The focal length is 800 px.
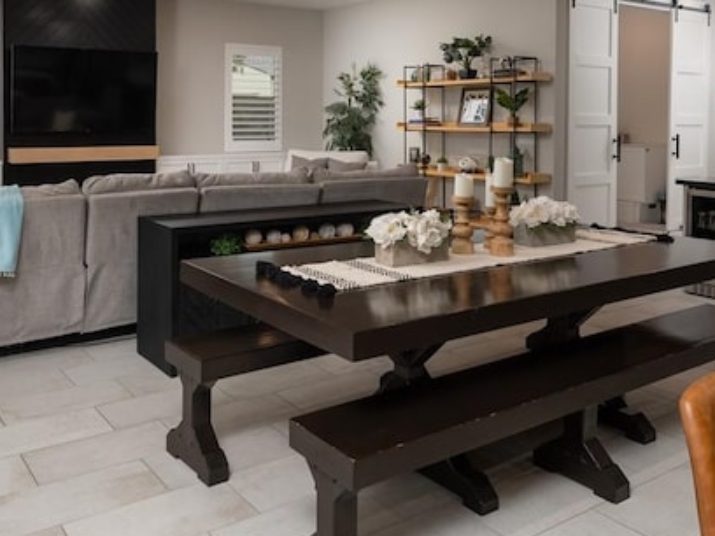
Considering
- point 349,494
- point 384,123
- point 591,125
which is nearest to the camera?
point 349,494

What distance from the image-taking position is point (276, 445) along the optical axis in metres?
3.38

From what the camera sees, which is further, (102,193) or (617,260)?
(102,193)

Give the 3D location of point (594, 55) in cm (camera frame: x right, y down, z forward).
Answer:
(234, -210, 764)

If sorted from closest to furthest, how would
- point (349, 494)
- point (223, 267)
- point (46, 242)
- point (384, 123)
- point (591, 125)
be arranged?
point (349, 494), point (223, 267), point (46, 242), point (591, 125), point (384, 123)

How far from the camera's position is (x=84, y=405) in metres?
3.88

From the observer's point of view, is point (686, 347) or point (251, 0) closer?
point (686, 347)

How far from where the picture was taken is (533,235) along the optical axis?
335 centimetres

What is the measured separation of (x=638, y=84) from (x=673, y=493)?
25.0ft

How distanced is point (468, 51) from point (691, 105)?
268 centimetres

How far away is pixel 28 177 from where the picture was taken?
8.70m

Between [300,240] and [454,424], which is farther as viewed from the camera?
[300,240]

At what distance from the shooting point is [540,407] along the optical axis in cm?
256

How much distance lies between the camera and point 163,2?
968 cm

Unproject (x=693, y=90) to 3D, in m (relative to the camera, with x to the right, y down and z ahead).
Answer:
(3.73, -1.98, 8.56)

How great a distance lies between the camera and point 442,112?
350 inches

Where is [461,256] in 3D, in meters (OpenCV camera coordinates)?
(0.42, -0.05, 3.18)

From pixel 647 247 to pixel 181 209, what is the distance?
8.76 ft

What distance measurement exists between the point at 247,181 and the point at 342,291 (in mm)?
2531

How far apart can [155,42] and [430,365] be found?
6.30 metres

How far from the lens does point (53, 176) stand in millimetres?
8798

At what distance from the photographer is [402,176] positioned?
5.78 metres

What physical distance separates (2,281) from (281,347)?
2.01 meters
